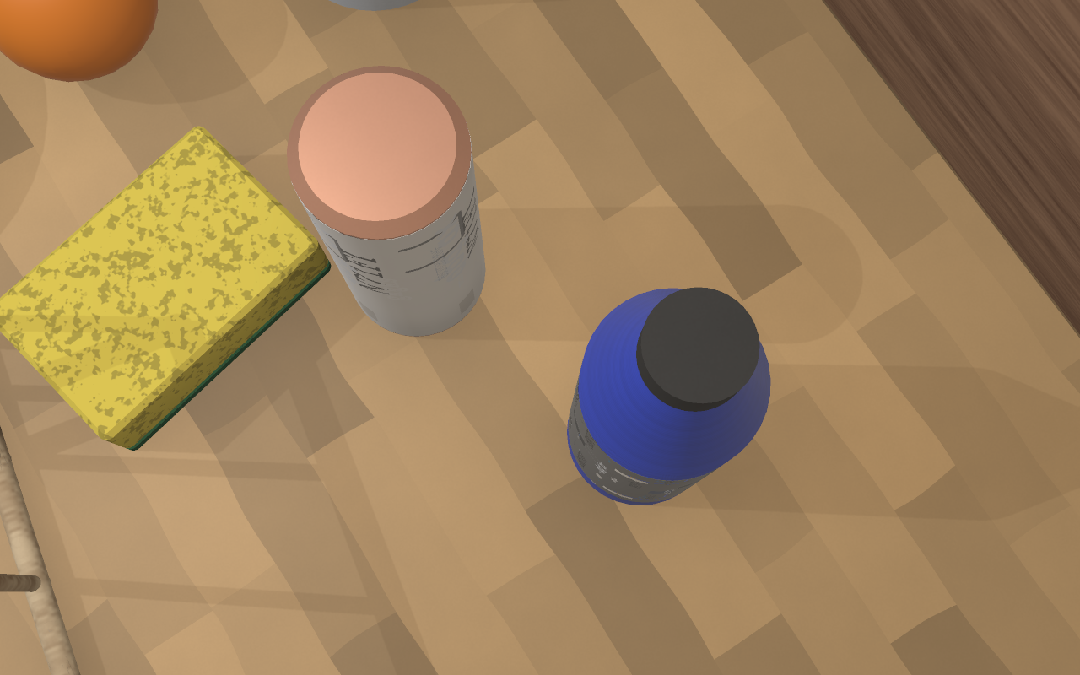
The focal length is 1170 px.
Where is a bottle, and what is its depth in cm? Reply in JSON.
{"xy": [666, 394], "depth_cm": 29.4}
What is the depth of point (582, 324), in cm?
45.9
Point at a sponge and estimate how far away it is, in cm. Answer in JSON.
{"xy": [161, 290], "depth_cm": 42.6}
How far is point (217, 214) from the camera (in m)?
0.433
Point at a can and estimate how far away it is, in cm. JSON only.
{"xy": [392, 195], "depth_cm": 32.9}
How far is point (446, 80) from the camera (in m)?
0.481
